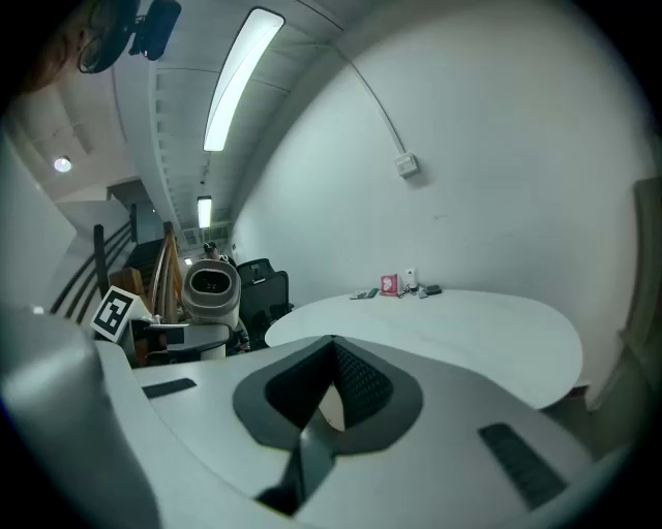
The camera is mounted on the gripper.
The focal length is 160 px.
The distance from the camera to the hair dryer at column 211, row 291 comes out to 16 centimetres.
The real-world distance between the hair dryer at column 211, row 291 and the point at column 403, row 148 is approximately 86 centimetres.
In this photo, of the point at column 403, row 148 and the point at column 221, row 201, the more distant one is the point at column 221, row 201.
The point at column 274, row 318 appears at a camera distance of 129 centimetres.
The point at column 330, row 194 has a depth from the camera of 98 centimetres.
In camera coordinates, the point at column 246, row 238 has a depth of 250 centimetres.
